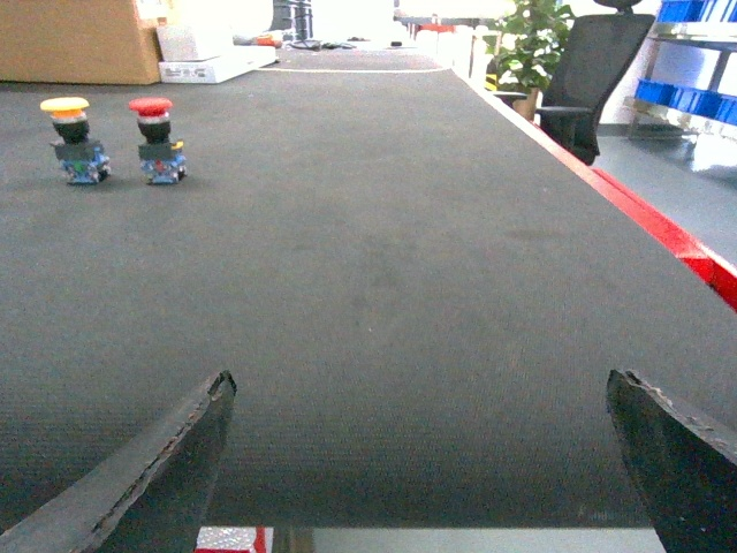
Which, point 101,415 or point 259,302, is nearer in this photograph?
point 101,415

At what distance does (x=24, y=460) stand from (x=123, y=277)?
13.9 centimetres

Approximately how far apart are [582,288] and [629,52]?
210.2cm

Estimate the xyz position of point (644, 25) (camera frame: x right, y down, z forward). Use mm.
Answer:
(1103, -1077, 1896)

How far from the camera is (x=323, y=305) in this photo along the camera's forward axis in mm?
288

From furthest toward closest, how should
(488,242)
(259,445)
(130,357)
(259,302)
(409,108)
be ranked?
(409,108) → (488,242) → (259,302) → (130,357) → (259,445)

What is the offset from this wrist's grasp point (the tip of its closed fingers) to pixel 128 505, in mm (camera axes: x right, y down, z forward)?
(-44, 8, -36)

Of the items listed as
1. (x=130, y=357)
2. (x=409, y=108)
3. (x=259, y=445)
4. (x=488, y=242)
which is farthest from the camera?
(x=409, y=108)

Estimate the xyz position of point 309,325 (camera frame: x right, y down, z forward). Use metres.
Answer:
(-0.039, 0.022, 0.271)

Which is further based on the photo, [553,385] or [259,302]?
[259,302]

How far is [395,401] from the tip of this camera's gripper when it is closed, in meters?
0.133

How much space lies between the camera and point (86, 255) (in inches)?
13.35

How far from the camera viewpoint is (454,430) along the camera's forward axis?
220 millimetres

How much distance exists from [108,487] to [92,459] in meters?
0.169

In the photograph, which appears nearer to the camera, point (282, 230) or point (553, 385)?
point (553, 385)

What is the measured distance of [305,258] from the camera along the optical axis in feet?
1.109

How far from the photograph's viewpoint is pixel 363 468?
20.8 centimetres

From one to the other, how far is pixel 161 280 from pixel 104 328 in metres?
0.053

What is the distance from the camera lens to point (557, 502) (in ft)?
0.679

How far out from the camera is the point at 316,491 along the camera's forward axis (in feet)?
0.684

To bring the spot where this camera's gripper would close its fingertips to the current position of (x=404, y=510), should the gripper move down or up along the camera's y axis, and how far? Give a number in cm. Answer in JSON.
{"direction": "down", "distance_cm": 7.6}

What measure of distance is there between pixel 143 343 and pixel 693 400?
0.291 metres

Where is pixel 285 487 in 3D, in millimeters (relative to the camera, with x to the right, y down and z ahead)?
(-41, 91, 209)

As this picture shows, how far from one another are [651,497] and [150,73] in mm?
1265

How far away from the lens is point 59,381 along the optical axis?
0.235m

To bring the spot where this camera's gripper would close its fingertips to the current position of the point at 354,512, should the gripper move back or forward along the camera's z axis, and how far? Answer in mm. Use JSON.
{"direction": "forward", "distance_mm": 103}

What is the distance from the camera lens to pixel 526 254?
351 mm
